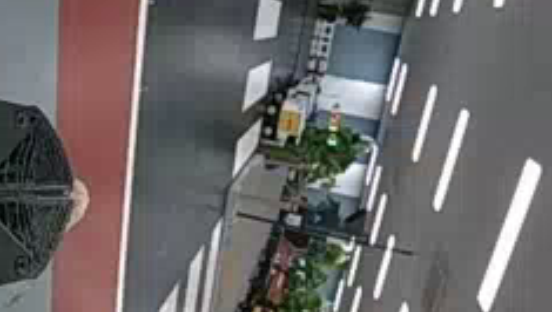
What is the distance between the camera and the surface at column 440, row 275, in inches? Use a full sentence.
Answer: The surface at column 440, row 275 sits 223.4 inches from the camera.
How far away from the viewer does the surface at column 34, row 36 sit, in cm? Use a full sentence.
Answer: From the lens, the surface at column 34, row 36 is about 190.5 centimetres away.
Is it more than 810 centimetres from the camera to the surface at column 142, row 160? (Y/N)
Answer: N.
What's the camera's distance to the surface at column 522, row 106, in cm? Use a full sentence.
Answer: In camera coordinates, the surface at column 522, row 106 has a depth of 443.3 centimetres.
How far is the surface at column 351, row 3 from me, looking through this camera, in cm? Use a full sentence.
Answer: From where the picture was taken, the surface at column 351, row 3 is about 1442.4 centimetres away.
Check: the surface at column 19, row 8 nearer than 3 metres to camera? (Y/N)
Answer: Y.
